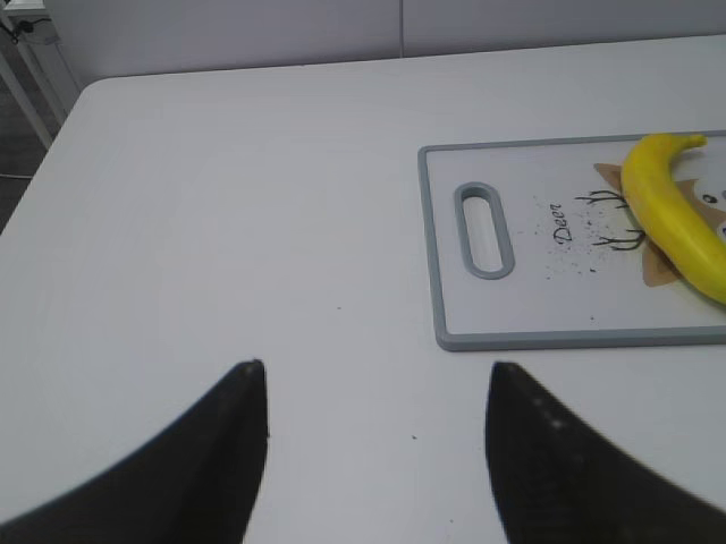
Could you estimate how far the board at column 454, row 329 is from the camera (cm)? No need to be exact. Roughly 41 centimetres.
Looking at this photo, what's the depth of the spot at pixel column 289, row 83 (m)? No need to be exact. Roughly 0.65 metres.
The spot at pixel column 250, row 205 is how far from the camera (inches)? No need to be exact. Roughly 20 inches.
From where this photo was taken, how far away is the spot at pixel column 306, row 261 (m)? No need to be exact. Roughly 0.46 metres.
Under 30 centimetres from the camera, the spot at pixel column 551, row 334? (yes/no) No.
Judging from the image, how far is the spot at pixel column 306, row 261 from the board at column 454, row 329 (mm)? Roughly 137 millimetres.
